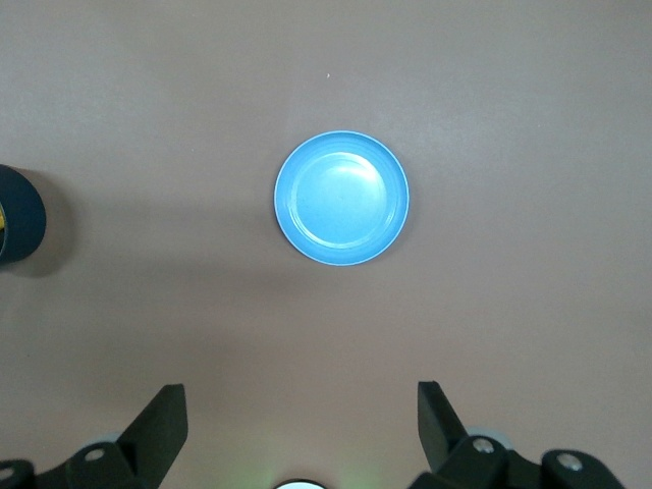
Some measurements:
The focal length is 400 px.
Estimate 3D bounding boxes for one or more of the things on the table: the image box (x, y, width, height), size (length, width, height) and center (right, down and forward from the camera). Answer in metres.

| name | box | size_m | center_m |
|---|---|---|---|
| blue plate | [275, 130, 134, 136] | [0.193, 0.192, 0.016] | [0.023, -0.067, 0.593] |

